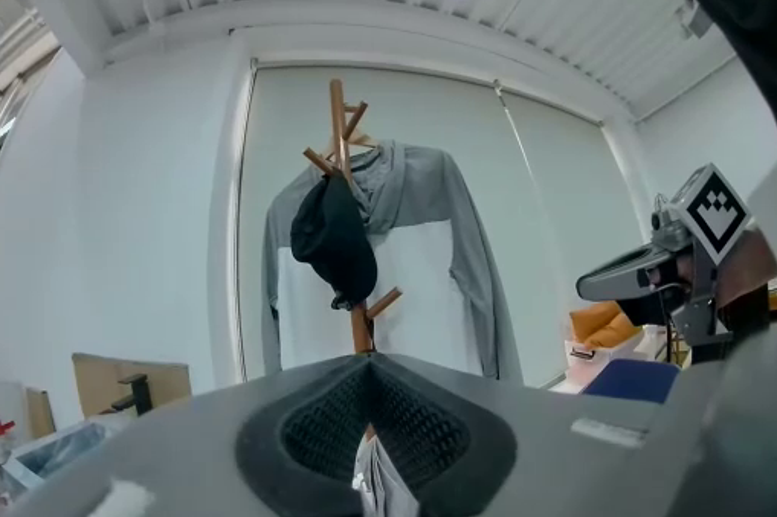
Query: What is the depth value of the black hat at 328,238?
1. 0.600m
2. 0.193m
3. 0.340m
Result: 3
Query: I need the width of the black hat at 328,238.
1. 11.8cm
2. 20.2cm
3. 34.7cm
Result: 1
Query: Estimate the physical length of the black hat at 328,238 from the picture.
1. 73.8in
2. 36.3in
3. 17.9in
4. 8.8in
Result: 4
